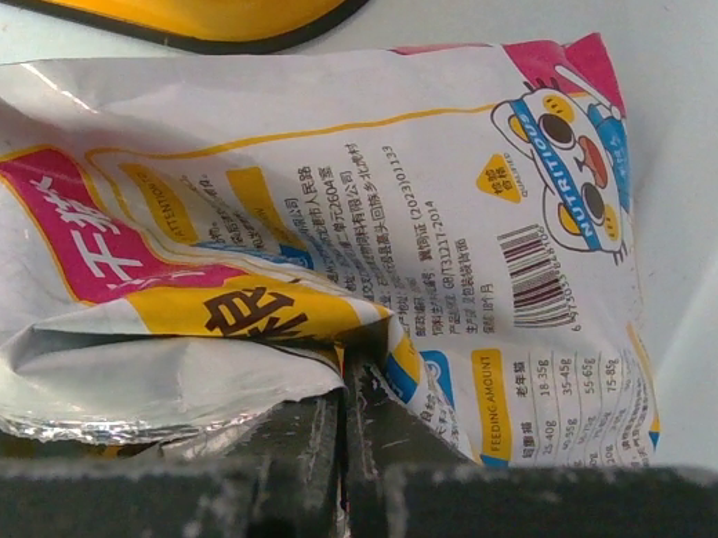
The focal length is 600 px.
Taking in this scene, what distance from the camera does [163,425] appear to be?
0.340ft

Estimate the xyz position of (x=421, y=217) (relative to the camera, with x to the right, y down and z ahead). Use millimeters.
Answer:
(17, -14, 158)

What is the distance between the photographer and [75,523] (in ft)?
0.10

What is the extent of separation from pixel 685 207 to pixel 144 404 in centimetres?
29.1

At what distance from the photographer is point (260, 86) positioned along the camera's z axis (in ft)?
0.51

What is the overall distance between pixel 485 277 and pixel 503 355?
2.4 centimetres

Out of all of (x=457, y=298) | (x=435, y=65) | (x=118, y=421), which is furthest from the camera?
(x=435, y=65)

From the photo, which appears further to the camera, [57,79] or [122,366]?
[57,79]

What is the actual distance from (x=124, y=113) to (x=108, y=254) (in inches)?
1.40

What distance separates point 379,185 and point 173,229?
2.08 inches

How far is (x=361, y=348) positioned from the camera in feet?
0.42

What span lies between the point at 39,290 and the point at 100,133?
4.3 cm

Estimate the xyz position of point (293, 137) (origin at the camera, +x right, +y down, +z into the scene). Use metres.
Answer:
(-0.017, -0.033, 0.150)

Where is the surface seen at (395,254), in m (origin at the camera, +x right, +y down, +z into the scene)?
(0.010, -0.004, 0.157)

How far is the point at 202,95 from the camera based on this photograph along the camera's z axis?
0.15 m

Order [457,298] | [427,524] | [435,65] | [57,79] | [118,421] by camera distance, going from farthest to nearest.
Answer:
1. [435,65]
2. [457,298]
3. [57,79]
4. [118,421]
5. [427,524]

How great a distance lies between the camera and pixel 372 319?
0.12 m

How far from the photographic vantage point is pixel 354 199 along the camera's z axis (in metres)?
0.15

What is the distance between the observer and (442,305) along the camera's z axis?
0.17 metres

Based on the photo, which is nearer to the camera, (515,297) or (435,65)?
(515,297)

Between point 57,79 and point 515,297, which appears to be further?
point 515,297

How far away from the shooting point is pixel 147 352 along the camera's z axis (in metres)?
0.11

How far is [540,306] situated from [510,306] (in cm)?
1.0
